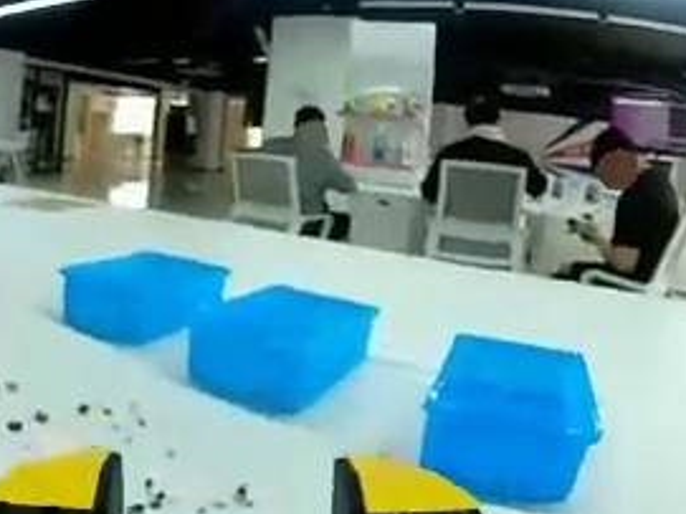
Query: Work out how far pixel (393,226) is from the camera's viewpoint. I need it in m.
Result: About 3.251m
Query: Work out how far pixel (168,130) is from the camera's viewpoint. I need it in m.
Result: About 4.372m
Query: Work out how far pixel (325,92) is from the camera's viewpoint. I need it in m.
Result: About 4.331m
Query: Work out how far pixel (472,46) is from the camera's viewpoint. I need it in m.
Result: About 4.799m
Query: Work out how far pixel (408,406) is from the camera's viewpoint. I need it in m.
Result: About 0.448m
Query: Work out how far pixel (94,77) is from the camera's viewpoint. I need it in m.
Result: About 4.183m
